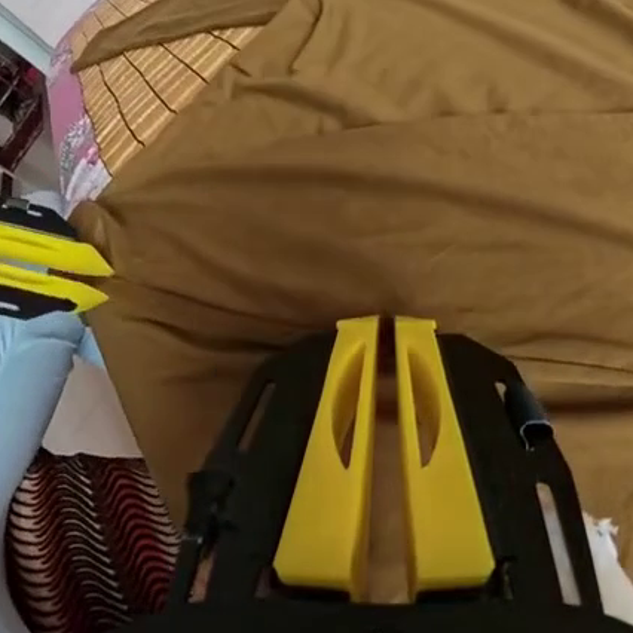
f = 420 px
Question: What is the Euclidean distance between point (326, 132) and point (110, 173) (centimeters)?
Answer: roughly 22.9 centimeters

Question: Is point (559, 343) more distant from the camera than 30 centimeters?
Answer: no

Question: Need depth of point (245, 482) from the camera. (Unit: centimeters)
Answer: It's 7.4 centimeters away.

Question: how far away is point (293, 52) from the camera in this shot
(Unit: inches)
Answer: 11.0 inches.

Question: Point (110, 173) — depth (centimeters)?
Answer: Around 35.4 centimeters.

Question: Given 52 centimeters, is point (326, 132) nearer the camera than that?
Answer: yes

